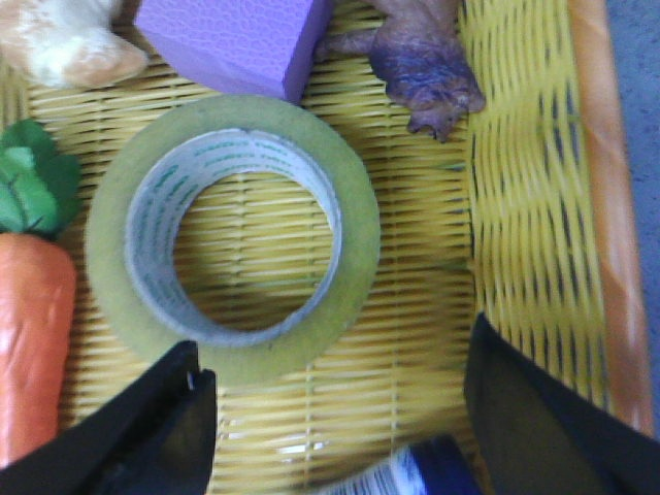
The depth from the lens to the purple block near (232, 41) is 8 inches.
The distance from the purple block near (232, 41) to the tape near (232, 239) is 4 inches.
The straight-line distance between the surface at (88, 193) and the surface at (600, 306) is 9 inches.
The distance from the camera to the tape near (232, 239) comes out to 10 inches.
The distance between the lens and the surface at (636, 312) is 7 inches.
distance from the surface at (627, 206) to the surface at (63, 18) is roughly 9 inches
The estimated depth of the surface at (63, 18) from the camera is 9 inches.
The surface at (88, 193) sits 10 inches from the camera.
